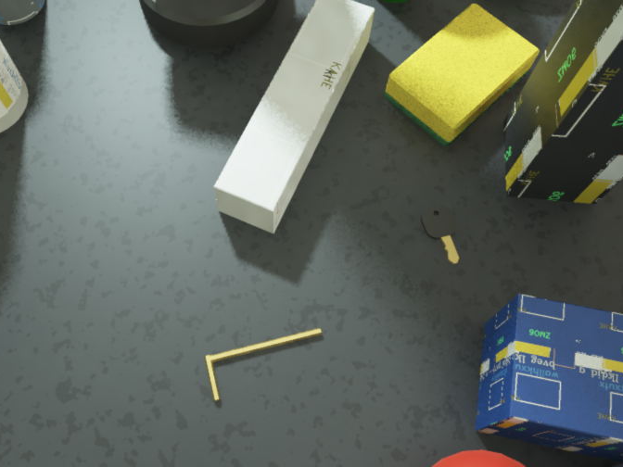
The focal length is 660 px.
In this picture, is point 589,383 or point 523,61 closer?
point 589,383

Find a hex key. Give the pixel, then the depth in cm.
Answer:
[249,349], 44.1 cm

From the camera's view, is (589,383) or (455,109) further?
(455,109)

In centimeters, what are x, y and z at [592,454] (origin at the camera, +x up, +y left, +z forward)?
(-13.8, -17.6, 42.5)

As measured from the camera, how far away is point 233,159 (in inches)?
17.93

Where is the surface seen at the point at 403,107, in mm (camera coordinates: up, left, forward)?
(99, -72, 519)

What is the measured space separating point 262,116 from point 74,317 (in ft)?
0.634

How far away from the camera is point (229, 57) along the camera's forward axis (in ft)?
1.763

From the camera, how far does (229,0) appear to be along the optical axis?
51.6cm

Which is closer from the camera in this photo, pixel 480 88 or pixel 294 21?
pixel 480 88

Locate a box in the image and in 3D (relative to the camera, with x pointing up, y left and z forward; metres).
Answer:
(294, 113), at (0.086, 0.012, 0.472)

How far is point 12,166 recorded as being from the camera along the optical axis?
0.490 m

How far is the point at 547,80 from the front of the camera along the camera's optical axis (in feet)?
1.430

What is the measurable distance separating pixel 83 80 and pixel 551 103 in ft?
1.150

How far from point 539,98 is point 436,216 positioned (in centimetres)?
10.5

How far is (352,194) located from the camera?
495 millimetres

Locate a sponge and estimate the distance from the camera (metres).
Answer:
(460, 73), 0.506 metres

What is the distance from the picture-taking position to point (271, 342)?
44.4 cm

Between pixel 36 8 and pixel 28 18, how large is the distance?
0.034 ft

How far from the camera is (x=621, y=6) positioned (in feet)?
1.116
